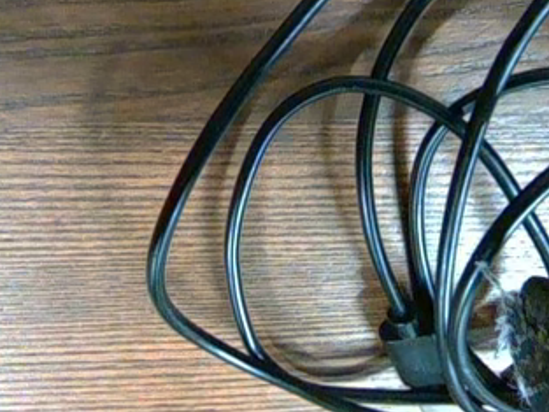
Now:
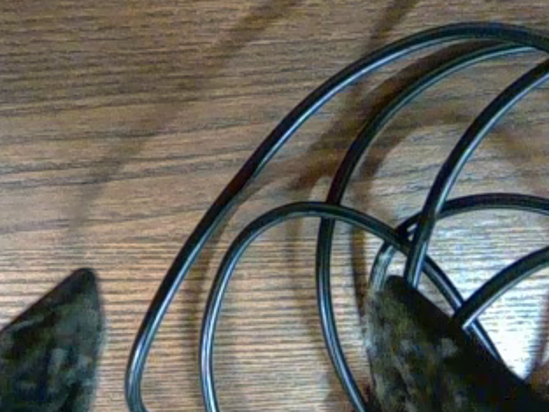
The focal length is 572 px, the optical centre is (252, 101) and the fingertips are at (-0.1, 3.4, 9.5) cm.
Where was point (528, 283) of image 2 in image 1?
out of view
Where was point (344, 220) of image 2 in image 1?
[391, 97]
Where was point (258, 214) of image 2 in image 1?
[291, 93]
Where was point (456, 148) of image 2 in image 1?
[524, 17]
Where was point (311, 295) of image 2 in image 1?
[348, 184]
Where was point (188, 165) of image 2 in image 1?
[215, 36]
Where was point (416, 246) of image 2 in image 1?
[474, 126]
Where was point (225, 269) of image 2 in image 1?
[254, 154]
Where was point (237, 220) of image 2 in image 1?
[268, 99]
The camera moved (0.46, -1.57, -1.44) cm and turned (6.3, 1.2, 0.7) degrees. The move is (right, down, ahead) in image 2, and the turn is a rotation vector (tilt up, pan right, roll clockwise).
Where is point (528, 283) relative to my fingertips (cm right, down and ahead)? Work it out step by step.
Match in image 1: out of view, so can't triangulate
Depth by eye ≈ 14.8 cm
Right of the camera = (x - centre x) × depth / focal length = (528 - 252) × 14.8 / 572 = 7.1 cm
Down from the camera = (y - centre y) × depth / focal length = (283 - 101) × 14.8 / 572 = 4.7 cm
From the fingertips = (right, down, depth) - fingertips = (7.1, 4.7, 14.8) - (-0.1, 3.4, 9.5) = (7.2, 1.3, 5.3) cm
If I closed now, would that point be between the fingertips? no
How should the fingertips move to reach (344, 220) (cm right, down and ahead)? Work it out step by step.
Match in image 1: (391, 97)
Lens distortion: small
Without the rotation = (391, 97) rotated by (-6.3, -1.2, -0.7) degrees = (379, 158)
Disparity in y = 158 - 220 = -62 px
Pixels from centre = 158 - 101 = 57 px
Depth = (focal length × move down - pixels from centre × move ahead) / disparity = (572 × (-1.57) - 57 × (-1.44)) / (-62) = (-898.04 - (-82.08)) / (-62) = -815.96 / (-62) = 13.2 cm
Right of the camera = (x - centre x) × depth / focal length = (344 - 252) × 13.2 / 572 = 2.1 cm
Down from the camera = (y - centre y) × depth / focal length = (220 - 101) × 13.2 / 572 = 2.7 cm
From the fingertips = (right, down, depth) - fingertips = (2.1, 2.7, 13.2) - (-0.1, 3.4, 9.5) = (2.2, -0.7, 3.7) cm
If I closed now, would that point be between the fingertips? no
